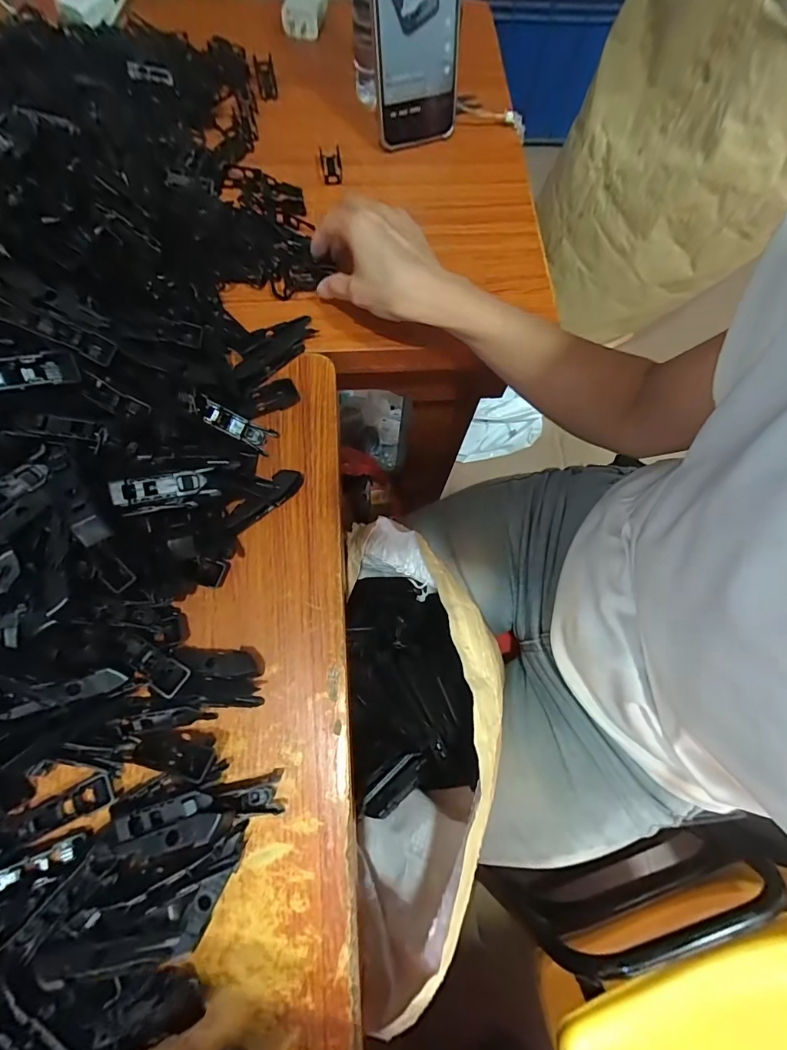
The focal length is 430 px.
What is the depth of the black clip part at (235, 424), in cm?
32.7
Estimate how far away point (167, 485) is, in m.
0.262
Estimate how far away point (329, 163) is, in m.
0.441
